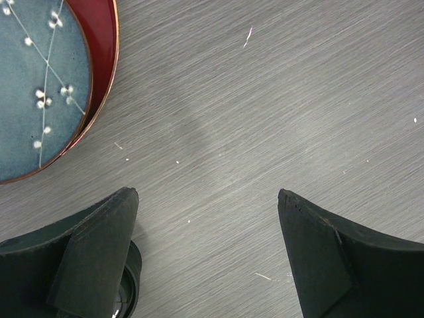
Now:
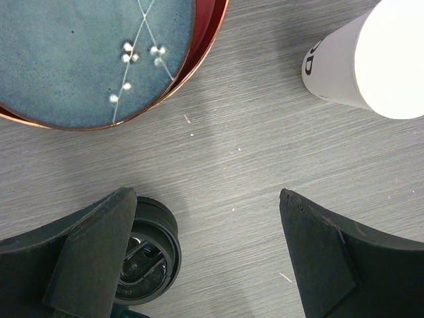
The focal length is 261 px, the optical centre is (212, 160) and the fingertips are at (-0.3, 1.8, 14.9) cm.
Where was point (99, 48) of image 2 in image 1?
[13, 101]
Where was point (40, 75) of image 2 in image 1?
out of view
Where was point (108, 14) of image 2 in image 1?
[14, 69]
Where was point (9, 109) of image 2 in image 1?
out of view
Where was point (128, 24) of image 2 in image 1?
[34, 73]
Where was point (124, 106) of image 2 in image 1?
[47, 149]
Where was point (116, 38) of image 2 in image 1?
[26, 88]
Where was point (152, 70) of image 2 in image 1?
[65, 109]
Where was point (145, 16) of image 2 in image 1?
[48, 62]
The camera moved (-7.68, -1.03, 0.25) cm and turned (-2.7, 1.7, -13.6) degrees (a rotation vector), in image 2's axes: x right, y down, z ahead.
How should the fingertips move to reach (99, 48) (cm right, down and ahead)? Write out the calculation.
Match in image 1: (13, 101)
Lens distortion: small
Corrected for the turn = (13, 101) rotated by (2.7, -1.7, 13.6) degrees = (19, 38)
Parallax in x = 19 - 99 = -80 px
Pixels from centre = 19 - 212 = -193 px
Depth = (focal length * move right - pixels from centre * move ahead) / parallax = (261 * (-7.68) - (-193) * 0.25) / (-80) = (-2004.48 - (-48.25)) / (-80) = -1956.23 / (-80) = 24.5 cm
Right of the camera ≈ -10.7 cm
Down from the camera ≈ -10.6 cm
Offset = (right, down, depth) - fingertips = (-10.7, -10.6, 24.5) - (-0.3, 1.8, 14.9) = (-10.4, -12.4, 9.6) cm
If I closed now, would that point be between the fingertips? no
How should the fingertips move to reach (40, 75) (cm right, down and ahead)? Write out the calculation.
Match in image 1: out of view, so can't triangulate
Depth by eye ≈ 23.4 cm
Right of the camera ≈ -15.7 cm
Down from the camera ≈ -7.7 cm
Offset = (right, down, depth) - fingertips = (-15.7, -7.7, 23.4) - (-0.3, 1.8, 14.9) = (-15.4, -9.5, 8.5) cm
If I closed now, would that point be between the fingertips? no
